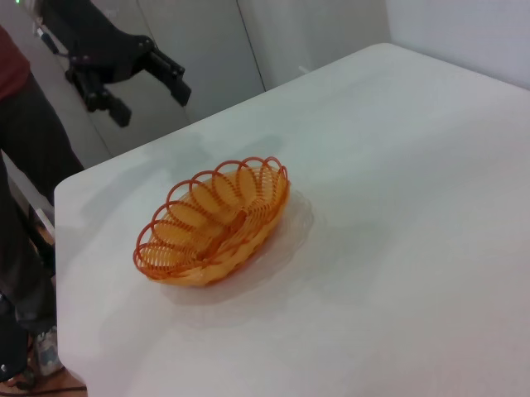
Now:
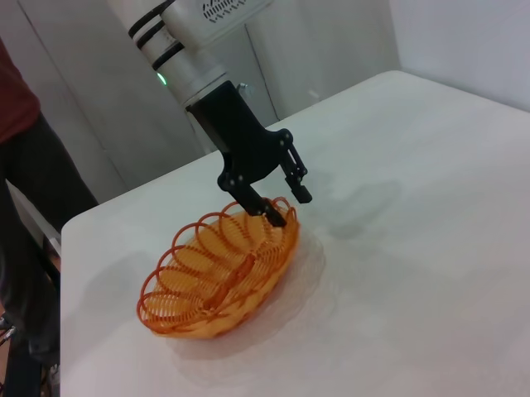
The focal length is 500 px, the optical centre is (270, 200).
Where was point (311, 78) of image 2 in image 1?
[301, 53]
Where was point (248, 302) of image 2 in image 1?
[241, 250]
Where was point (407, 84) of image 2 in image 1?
[396, 55]
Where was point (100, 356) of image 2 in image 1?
[97, 304]
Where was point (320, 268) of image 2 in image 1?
[308, 224]
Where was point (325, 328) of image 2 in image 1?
[312, 277]
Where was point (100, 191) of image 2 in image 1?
[87, 162]
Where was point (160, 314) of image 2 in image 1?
[155, 264]
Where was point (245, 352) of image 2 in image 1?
[236, 299]
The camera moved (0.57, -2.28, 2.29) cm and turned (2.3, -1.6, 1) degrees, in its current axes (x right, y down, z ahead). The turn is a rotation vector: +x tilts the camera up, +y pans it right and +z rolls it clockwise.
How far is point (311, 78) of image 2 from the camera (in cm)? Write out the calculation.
Same point in image 1: (301, 53)
Lens distortion: small
With the camera's turn undone = (301, 53) rotated by (-2.3, 1.6, -1) degrees = (312, 74)
Parallax in y = 74 − 78 = -4 px, too small to triangulate
Depth by eye ≈ 172.2 cm
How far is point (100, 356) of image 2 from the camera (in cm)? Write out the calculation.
Same point in image 1: (97, 304)
Lens distortion: small
With the camera's turn undone = (97, 304) rotated by (-2.3, 1.6, -1) degrees = (113, 327)
Parallax in y = 327 − 356 = -29 px
Pixels from centre = 327 − 200 = 127 px
Depth = (focal length × move down − pixels from centre × move ahead) / parallax = (500 × (-2.28) − 127 × 2.29) / (-29) = (-1140 − 290.83) / (-29) = -1430.83 / (-29) = 49.3 cm
